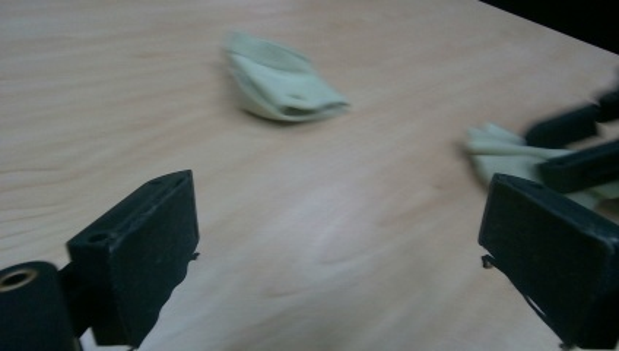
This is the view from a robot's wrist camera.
Q: Pixel x=425, y=183 is further than pixel x=591, y=313 by how much?
A: 12.9 cm
Q: Between pixel x=264, y=146 and pixel x=478, y=217, how far is it?
A: 13.0 cm
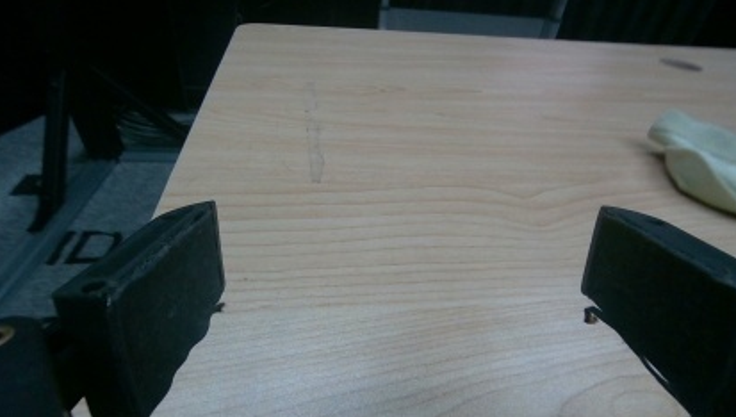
Q: Between pixel x=482, y=303 and pixel x=368, y=111, how far is it?
A: 18.7 cm
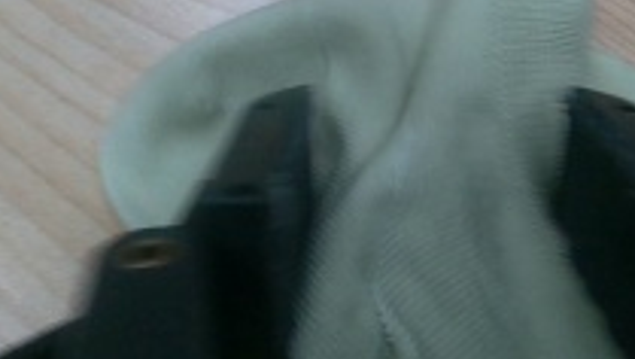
Q: Between pixel x=411, y=254 and pixel x=442, y=31, how far is it?
A: 3.1 cm
